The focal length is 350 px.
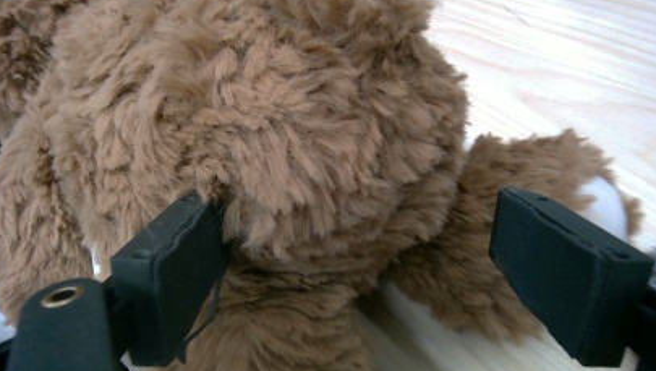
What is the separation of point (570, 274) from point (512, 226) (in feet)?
0.067

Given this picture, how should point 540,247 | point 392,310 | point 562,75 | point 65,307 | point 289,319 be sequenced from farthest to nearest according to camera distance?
1. point 562,75
2. point 392,310
3. point 289,319
4. point 540,247
5. point 65,307

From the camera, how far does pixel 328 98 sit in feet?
0.268

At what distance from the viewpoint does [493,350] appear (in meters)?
0.139

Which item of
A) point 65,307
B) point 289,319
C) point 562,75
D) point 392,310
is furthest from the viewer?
point 562,75

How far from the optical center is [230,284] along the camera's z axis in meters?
0.096

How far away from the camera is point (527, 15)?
216mm

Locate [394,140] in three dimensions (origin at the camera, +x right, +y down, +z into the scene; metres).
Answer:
(0.016, -0.011, 0.086)

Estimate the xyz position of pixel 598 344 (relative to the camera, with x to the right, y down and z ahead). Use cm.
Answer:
(4.9, 2.9, 6.3)

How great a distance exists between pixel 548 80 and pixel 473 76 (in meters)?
0.038

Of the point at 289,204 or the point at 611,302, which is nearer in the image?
the point at 611,302

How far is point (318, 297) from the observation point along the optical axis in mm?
101

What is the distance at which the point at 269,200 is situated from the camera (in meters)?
0.082

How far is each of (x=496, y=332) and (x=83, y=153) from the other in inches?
6.01

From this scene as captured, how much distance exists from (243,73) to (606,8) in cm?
23.1

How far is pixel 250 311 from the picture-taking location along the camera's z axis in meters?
0.098

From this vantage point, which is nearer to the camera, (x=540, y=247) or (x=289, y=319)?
(x=540, y=247)

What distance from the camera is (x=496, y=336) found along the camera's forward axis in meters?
0.137

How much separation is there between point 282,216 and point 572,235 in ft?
0.198

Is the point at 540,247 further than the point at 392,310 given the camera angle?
No

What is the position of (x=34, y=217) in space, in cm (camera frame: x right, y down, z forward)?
(-9.0, 1.0, 10.7)

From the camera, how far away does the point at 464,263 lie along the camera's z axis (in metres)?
0.126

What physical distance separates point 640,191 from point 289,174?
0.531 ft
